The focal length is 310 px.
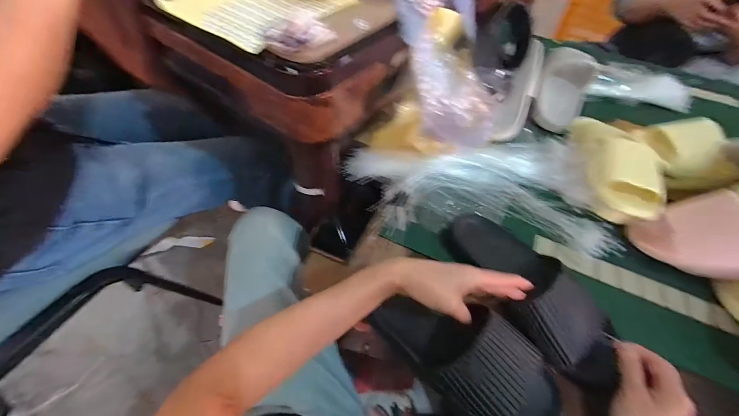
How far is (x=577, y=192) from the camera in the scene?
556mm

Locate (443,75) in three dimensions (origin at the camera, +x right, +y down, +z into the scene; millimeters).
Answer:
(93, -166, 393)

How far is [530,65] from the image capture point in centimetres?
64.5

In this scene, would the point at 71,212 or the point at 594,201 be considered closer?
the point at 71,212

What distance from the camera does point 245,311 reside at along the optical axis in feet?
1.459

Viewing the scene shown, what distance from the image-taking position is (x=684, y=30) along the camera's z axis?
2.971ft

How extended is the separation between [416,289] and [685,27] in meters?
1.200

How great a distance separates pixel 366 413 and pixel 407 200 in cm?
35.8

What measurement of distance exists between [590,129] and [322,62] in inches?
21.96

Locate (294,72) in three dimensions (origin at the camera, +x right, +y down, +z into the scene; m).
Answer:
(-0.077, -0.138, 0.318)

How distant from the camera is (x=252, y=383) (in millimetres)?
288

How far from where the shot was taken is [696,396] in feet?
1.604

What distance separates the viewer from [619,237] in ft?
1.650

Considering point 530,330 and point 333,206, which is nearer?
point 530,330

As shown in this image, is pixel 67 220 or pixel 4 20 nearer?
pixel 4 20

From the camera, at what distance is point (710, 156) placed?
0.547 meters

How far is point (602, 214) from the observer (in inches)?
20.79

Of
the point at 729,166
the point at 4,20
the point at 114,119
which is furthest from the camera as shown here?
the point at 114,119

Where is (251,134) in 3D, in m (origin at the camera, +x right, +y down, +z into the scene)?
(-0.256, -0.159, 0.678)

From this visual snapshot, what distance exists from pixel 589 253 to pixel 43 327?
779mm

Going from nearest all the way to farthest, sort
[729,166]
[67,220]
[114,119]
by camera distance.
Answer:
[67,220] < [729,166] < [114,119]

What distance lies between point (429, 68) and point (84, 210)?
0.501 m

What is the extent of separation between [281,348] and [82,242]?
1.197 feet
